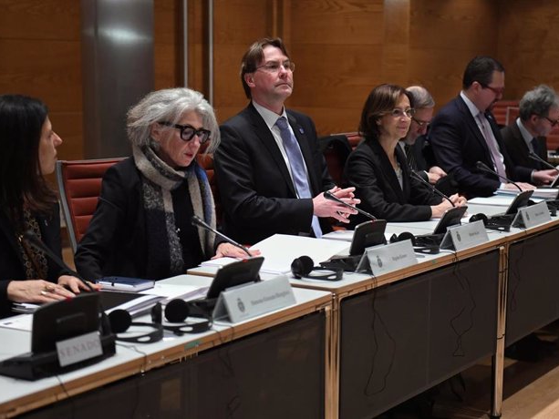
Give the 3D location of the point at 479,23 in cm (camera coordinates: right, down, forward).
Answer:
(208, -194, 956)

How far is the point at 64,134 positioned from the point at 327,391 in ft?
14.4

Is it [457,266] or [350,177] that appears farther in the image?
[350,177]

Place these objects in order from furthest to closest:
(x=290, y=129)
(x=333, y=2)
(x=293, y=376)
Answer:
(x=333, y=2), (x=290, y=129), (x=293, y=376)

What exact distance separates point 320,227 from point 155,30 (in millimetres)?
3554

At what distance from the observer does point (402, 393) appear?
295 centimetres

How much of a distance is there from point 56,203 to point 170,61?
4539 mm

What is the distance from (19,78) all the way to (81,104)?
20.9 inches

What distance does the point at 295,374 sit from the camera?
243cm

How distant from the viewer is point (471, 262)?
3.31 meters

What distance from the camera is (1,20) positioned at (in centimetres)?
599

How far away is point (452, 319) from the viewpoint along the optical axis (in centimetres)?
323

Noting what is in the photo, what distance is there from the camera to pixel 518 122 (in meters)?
5.45

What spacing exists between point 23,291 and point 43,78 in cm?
428

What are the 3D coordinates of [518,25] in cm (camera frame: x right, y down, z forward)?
(260, -201, 1000)

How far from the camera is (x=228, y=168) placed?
3457 millimetres

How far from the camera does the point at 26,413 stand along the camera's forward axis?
1624 millimetres

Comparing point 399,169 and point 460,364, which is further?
point 399,169

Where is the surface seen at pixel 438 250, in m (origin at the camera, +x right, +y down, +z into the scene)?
(0.54, 0.14, 3.10)

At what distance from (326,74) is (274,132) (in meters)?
4.66

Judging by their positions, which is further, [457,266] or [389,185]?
[389,185]

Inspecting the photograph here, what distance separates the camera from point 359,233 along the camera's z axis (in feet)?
9.12

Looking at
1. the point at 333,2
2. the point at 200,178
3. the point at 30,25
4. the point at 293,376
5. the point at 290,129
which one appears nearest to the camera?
the point at 293,376
